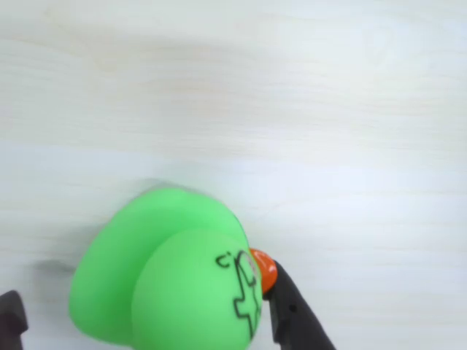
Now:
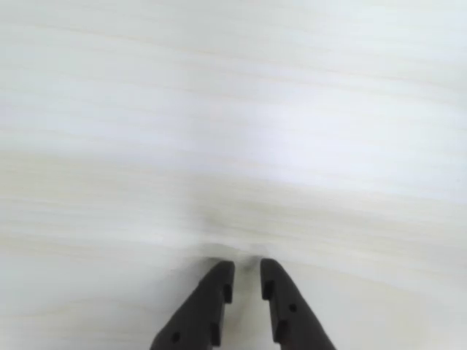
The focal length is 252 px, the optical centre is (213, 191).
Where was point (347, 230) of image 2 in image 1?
out of view
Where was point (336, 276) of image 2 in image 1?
out of view
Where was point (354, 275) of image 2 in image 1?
out of view
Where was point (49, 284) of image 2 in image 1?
out of view
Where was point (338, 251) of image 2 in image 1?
out of view
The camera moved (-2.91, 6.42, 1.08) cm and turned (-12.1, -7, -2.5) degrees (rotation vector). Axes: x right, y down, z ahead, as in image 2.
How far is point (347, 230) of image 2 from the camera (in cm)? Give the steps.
In image 1: out of view, so can't triangulate
Depth by eye ≈ 14.0 cm
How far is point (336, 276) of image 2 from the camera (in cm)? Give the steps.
In image 1: out of view, so can't triangulate
Depth by eye ≈ 14.0 cm
